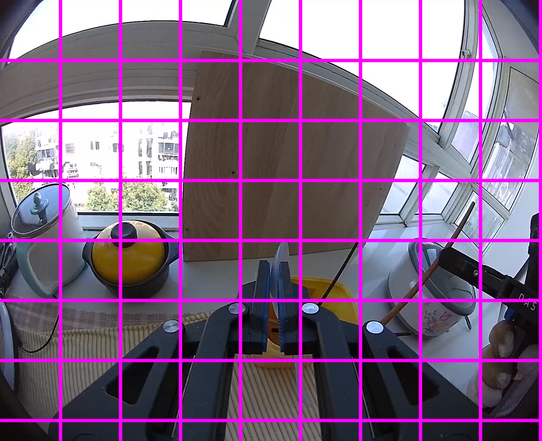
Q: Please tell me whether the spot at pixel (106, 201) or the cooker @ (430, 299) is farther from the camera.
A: The spot at pixel (106, 201).
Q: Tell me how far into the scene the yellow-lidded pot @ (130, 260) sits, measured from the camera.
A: 10.7 in.
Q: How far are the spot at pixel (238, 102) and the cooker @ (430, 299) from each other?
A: 20.3 in.
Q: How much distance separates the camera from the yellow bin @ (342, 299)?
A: 11.1 in.
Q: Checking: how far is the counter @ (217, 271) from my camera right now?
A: 16.4 in.
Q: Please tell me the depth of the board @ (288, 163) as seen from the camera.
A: 14.8 in.
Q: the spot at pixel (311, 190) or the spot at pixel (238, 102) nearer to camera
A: The spot at pixel (238, 102).
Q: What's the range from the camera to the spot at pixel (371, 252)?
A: 24.2 in.
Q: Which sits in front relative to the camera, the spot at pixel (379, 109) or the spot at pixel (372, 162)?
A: The spot at pixel (379, 109).
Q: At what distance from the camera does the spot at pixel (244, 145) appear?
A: 12.9 in.
